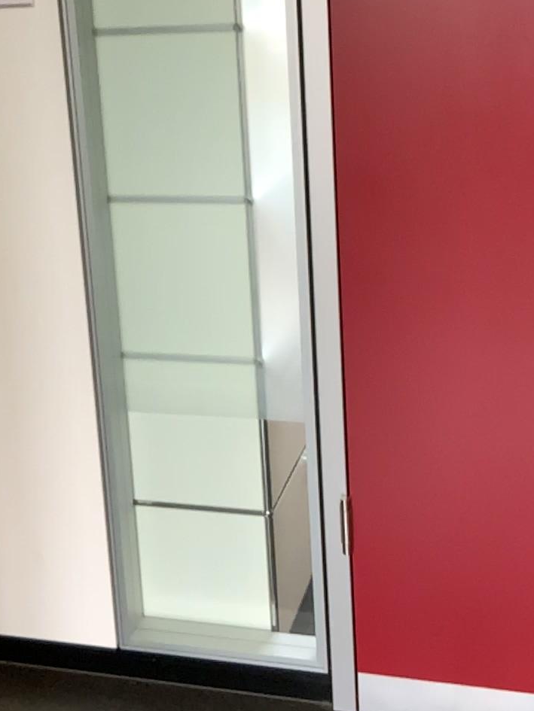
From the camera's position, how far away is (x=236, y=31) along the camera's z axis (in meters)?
2.29

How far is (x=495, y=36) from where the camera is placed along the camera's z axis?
81.9 inches

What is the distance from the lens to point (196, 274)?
98.8 inches

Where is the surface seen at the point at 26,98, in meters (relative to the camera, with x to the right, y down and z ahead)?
(-0.47, -0.51, 2.33)

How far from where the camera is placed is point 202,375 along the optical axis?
2.58 metres

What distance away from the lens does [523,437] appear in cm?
234

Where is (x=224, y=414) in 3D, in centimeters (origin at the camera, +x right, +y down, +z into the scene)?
(-9, 12, 260)

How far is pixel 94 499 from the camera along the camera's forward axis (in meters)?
2.66

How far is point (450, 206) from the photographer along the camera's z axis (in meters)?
2.21

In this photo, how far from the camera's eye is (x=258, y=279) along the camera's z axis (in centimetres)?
244

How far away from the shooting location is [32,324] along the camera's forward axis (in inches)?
98.6

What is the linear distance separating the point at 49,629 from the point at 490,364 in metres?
1.19

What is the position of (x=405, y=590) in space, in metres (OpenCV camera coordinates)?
(0.28, 0.47, 2.52)
